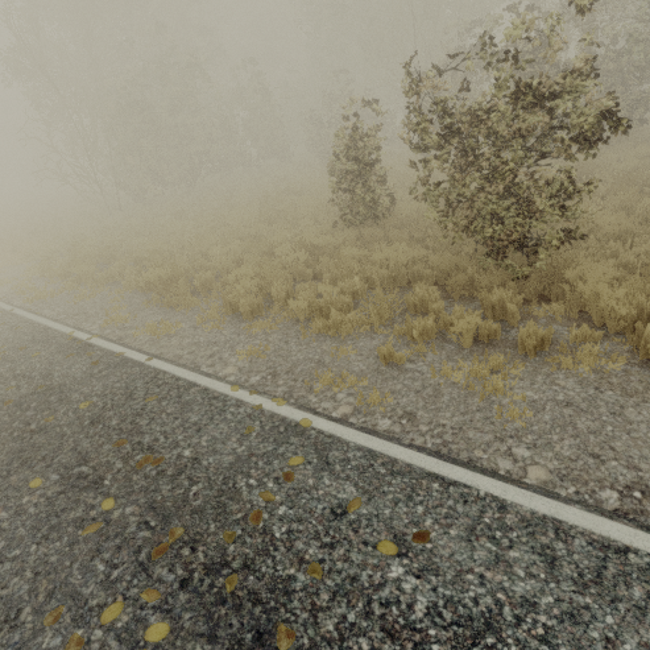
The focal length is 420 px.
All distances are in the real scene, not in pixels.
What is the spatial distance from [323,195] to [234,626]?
1336 centimetres

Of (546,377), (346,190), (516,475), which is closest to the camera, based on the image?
(516,475)

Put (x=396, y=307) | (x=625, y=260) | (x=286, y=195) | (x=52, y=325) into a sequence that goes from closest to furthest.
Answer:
(x=396, y=307) → (x=625, y=260) → (x=52, y=325) → (x=286, y=195)

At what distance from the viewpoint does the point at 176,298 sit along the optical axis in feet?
27.6

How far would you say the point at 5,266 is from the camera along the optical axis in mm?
14681

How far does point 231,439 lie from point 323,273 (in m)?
5.15

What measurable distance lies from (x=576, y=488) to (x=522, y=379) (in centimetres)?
153

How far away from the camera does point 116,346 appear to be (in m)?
7.08

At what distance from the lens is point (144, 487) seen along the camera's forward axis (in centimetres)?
407

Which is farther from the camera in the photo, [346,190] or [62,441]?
[346,190]

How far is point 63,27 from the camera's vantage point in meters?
22.8

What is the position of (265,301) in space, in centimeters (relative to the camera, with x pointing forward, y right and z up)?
(810, -116, 48)

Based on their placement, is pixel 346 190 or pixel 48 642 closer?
pixel 48 642

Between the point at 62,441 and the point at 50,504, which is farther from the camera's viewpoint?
the point at 62,441

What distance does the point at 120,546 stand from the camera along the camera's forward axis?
3517 mm

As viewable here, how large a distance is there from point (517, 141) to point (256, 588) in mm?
6030

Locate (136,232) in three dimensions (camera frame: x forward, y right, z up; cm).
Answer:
(1497, -687, 338)

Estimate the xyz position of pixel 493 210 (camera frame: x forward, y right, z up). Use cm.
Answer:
(611, 245, 168)

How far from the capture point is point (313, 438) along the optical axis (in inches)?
172

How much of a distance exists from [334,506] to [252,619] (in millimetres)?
985

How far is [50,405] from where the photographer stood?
18.5ft

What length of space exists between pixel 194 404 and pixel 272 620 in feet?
9.26

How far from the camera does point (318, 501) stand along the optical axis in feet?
12.0
